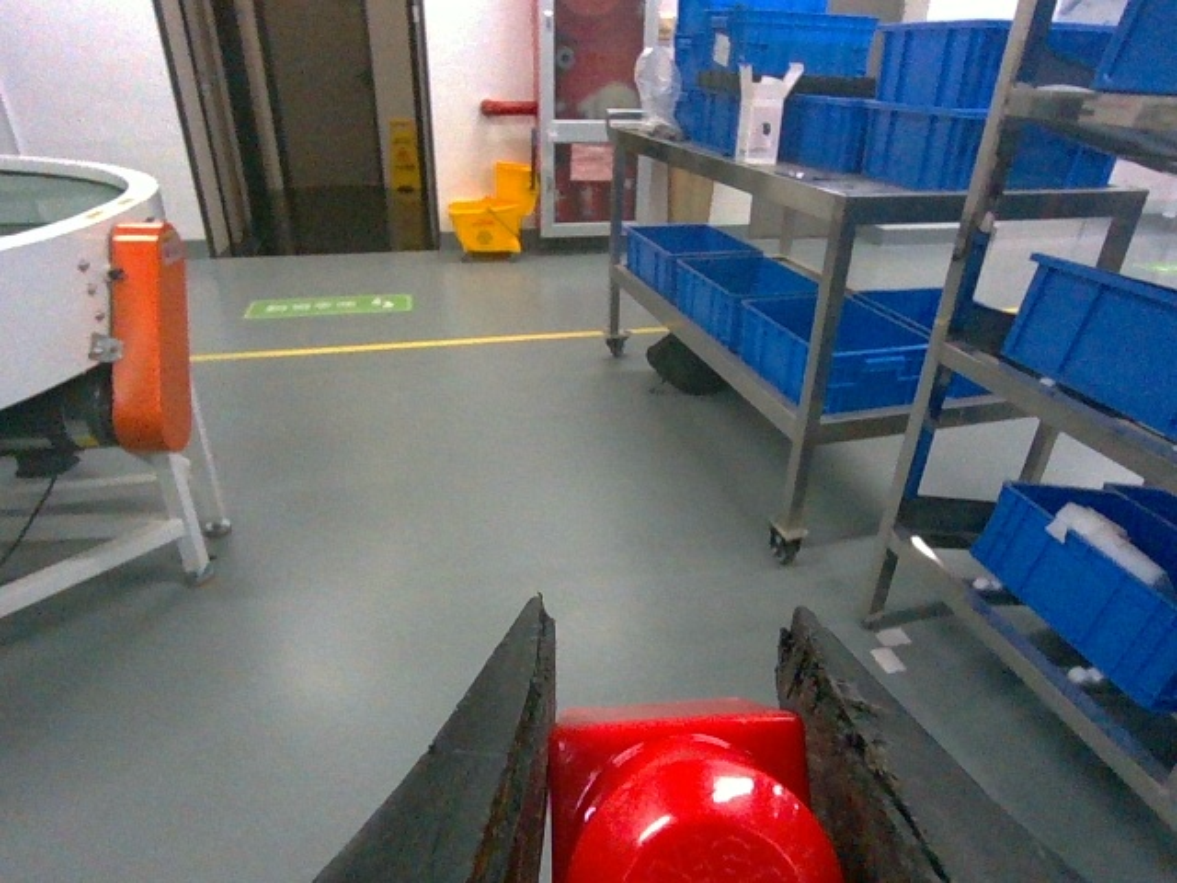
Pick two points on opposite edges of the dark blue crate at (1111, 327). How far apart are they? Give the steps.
Physical span ≈ 17.7 cm
Opposite edges: (1088, 397), (1128, 278)
Span in pixels = sqrt((1128 - 1088)^2 + (397 - 278)^2) = 126 px
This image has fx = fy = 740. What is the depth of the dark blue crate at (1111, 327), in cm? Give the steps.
Depth = focal length * physical span / span in pixels = 740 * 17.7 / 126 = 104.0 cm
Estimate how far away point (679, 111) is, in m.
2.483
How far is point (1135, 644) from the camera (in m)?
1.146
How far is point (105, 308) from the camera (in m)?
1.353
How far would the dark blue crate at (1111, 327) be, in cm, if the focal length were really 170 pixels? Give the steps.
Depth = focal length * physical span / span in pixels = 170 * 17.7 / 126 = 23.9 cm
